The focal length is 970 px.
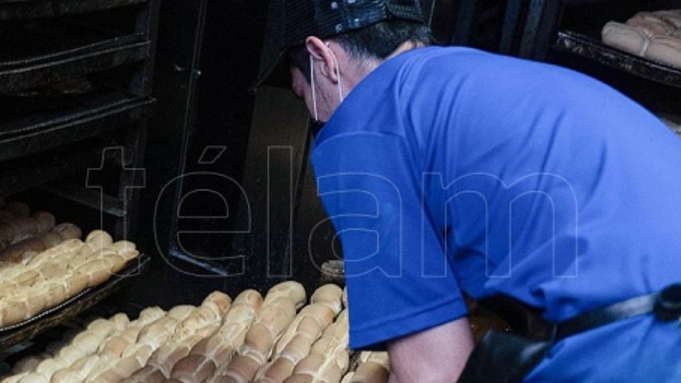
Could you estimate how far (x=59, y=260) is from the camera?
3.63 meters

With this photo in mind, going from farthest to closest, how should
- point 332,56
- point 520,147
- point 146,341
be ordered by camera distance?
point 146,341, point 332,56, point 520,147

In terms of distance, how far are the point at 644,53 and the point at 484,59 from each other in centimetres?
240

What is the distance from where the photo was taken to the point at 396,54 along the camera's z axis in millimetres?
2364

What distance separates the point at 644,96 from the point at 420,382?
3.56 m

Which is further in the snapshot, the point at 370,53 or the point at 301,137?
the point at 301,137

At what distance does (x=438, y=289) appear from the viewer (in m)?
2.04

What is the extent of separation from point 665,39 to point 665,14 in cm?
67

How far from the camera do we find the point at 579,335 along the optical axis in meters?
1.90

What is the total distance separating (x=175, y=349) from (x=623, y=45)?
2.46 m

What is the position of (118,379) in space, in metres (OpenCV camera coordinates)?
(-0.73, 0.61, 3.15)

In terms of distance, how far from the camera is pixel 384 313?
2.05m

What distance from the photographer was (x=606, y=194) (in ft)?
6.44

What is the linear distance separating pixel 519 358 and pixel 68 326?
7.86ft

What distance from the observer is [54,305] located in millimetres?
3358

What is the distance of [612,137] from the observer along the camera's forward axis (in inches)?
79.8

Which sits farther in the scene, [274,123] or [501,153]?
[274,123]

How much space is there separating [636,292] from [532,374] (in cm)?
26

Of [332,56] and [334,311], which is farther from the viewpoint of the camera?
[334,311]

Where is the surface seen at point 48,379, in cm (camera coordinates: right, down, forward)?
(-97, 62, 320)

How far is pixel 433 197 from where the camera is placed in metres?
2.13

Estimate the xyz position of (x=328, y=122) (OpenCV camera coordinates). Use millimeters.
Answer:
(-28, -161, 2260)

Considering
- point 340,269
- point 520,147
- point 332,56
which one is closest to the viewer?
point 520,147
